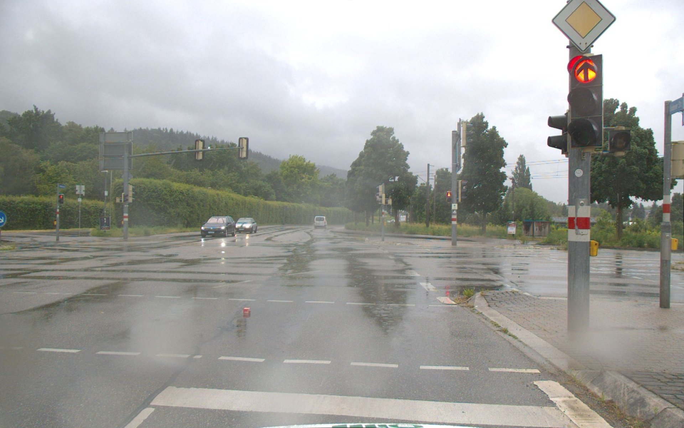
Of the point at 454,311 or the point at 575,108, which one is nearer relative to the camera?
the point at 575,108

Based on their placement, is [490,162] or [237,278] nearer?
[237,278]

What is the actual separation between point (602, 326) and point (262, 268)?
32.9 ft

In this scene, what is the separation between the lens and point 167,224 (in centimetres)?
5010

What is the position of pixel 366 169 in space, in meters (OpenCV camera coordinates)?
(1.72, -3.65, 53.20)

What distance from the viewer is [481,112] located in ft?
148

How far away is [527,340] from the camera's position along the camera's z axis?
711 cm

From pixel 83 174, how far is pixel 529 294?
78.8 metres

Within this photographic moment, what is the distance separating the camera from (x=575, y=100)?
292 inches

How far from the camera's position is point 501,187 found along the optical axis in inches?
1833

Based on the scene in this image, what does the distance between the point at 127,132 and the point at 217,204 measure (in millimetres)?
24552

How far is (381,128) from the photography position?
5427cm

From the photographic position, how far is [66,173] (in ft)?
246

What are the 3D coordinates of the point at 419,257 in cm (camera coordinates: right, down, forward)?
(260, 163, 2084)

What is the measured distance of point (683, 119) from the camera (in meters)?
23.1

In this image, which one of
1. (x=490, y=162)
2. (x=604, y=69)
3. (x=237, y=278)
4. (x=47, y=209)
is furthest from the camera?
(x=47, y=209)

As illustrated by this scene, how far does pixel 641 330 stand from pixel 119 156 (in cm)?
3677

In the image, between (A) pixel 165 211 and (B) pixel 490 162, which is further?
(A) pixel 165 211

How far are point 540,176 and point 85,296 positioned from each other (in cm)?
788

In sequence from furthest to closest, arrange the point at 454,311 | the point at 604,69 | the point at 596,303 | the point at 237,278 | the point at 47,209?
the point at 47,209, the point at 237,278, the point at 596,303, the point at 454,311, the point at 604,69

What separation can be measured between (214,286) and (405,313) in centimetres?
476

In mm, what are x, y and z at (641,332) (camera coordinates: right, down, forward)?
(3830, 1515, 7486)

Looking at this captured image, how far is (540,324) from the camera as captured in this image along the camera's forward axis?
7.96 metres
